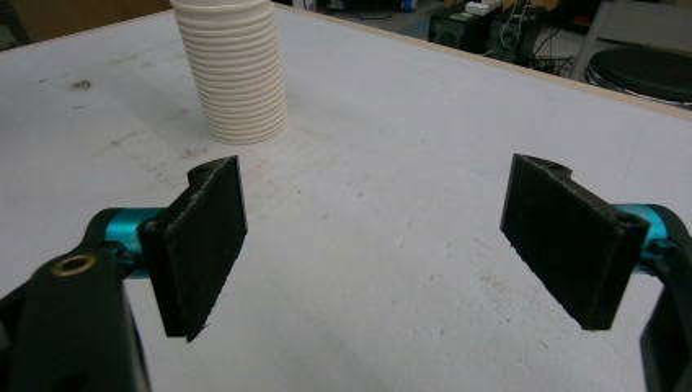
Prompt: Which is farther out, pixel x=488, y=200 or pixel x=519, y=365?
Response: pixel x=488, y=200

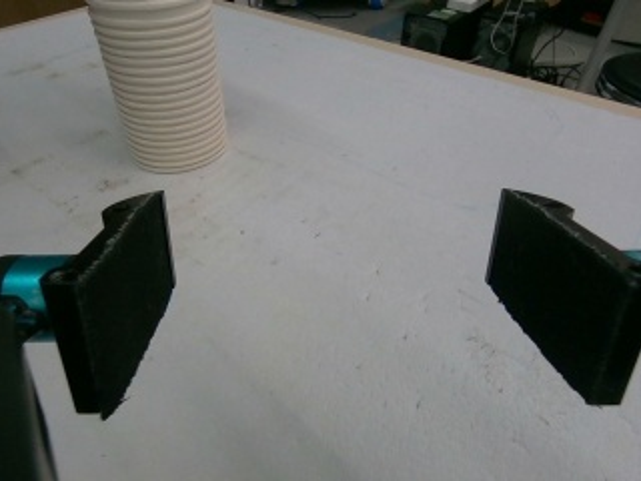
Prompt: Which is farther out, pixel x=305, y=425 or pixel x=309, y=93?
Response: pixel x=309, y=93

